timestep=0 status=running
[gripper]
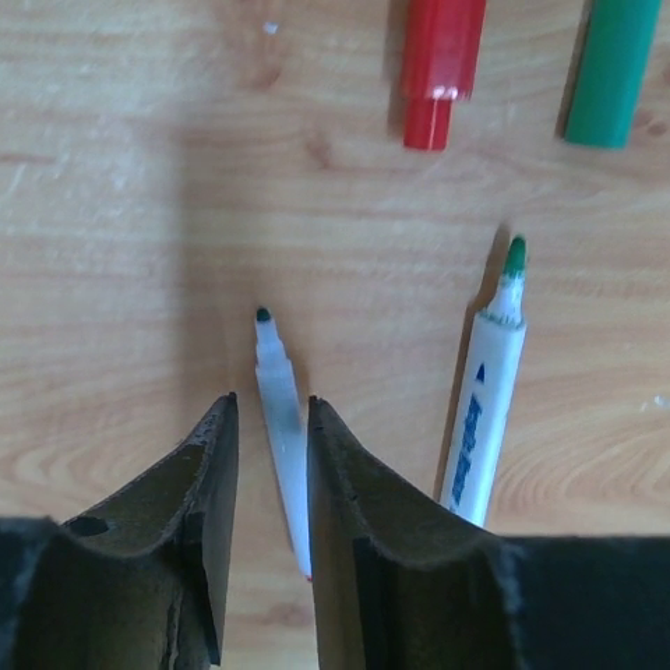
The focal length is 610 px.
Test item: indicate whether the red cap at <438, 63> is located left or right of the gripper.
right

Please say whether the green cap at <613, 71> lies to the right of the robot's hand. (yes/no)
yes

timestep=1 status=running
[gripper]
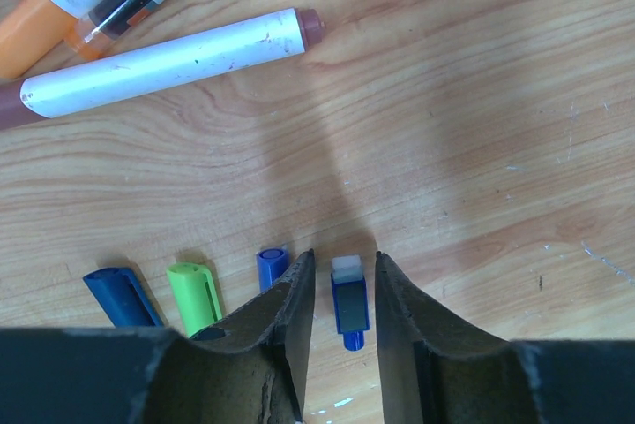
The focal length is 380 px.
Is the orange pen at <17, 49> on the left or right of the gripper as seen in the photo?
left

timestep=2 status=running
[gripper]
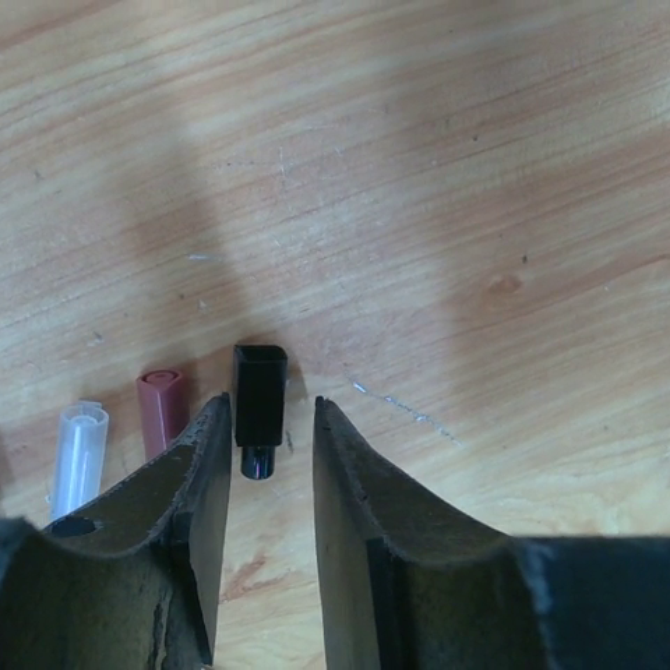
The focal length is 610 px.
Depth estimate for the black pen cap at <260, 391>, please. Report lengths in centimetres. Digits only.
14.7

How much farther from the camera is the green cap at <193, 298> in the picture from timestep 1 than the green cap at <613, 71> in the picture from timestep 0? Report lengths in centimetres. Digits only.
2.1

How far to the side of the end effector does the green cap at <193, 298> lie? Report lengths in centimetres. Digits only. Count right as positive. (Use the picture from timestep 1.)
-5.6

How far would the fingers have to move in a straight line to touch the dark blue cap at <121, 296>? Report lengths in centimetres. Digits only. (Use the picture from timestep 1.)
8.4

